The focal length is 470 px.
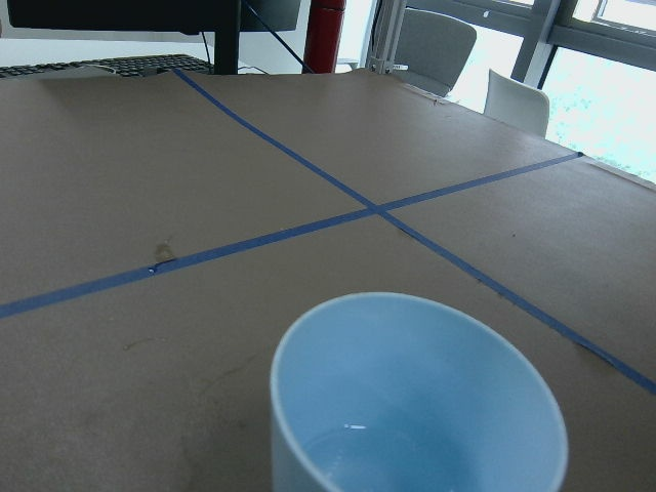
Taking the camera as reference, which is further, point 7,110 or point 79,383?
point 7,110

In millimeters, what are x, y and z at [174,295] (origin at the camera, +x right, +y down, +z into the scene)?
(-87, 29, 267)

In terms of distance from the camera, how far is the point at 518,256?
14.78 inches

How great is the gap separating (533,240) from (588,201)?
6.04 inches

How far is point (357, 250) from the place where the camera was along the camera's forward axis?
0.341 metres

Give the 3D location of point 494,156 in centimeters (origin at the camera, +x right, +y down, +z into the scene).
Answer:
(20.7, -11.0, 58.9)

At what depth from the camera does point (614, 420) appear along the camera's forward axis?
242mm

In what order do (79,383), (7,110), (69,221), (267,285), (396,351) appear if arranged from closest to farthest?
(396,351), (79,383), (267,285), (69,221), (7,110)

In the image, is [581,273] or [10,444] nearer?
[10,444]

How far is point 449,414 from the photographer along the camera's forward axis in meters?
0.169

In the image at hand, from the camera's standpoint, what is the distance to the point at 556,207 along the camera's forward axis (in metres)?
0.478

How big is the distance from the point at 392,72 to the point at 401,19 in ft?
0.311

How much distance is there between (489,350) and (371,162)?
14.30 inches

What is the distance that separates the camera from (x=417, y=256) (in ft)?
1.144

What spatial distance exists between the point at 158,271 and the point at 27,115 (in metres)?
0.287

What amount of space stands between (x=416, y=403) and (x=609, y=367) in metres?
0.167

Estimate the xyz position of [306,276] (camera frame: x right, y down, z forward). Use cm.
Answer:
(-1.4, 2.0, 30.4)

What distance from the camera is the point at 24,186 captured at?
33.9cm

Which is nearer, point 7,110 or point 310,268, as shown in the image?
point 310,268

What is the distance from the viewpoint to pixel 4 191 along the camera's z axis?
0.329 metres

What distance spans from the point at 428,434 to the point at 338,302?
0.221 ft

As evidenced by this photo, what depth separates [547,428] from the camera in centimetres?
13.1

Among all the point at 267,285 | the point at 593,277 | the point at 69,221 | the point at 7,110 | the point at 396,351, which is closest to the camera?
the point at 396,351
